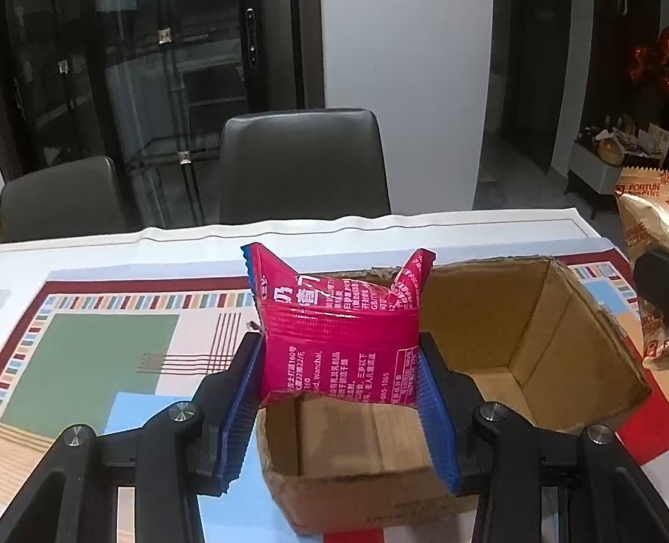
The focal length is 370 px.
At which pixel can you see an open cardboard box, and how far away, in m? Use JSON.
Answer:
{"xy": [541, 319], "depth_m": 0.290}

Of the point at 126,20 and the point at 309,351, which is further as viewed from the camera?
the point at 126,20

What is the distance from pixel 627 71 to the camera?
1.614 m

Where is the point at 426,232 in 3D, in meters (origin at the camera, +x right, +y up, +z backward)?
(0.146, 0.061, -0.576)

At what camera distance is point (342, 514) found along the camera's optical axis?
0.621 feet

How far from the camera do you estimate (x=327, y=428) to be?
316 millimetres

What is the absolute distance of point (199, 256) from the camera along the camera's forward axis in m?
0.544

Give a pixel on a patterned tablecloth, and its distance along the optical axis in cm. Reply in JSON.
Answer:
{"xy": [98, 355], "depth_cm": 38.6}

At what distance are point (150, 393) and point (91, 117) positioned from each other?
1.468 metres

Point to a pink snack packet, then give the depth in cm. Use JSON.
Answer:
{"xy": [341, 344], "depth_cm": 9.6}

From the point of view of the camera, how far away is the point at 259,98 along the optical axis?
124.0 cm

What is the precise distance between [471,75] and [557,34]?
172.0cm

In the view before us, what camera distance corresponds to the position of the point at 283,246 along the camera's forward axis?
1.832ft

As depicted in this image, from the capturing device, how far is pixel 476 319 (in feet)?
0.985

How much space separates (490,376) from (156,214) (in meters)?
1.610

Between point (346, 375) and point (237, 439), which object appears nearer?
point (237, 439)

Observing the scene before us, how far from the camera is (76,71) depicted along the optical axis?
1.116 m

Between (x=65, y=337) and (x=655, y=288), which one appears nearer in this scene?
(x=655, y=288)

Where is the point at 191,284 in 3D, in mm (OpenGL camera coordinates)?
(-199, -20, -494)

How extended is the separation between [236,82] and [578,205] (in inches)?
85.73
